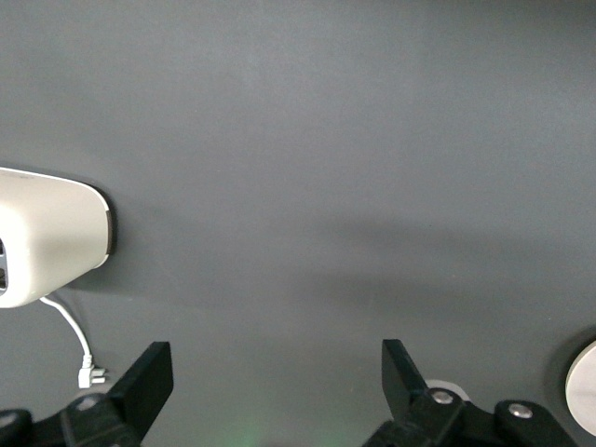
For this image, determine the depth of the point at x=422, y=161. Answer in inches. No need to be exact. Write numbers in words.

nineteen inches

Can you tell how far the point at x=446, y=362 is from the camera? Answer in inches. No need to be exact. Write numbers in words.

twenty-two inches

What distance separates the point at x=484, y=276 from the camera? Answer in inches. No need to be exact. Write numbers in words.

twenty inches

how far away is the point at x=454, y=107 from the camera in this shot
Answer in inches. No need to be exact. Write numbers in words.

eighteen inches

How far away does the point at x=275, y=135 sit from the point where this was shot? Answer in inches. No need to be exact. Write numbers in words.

nineteen inches

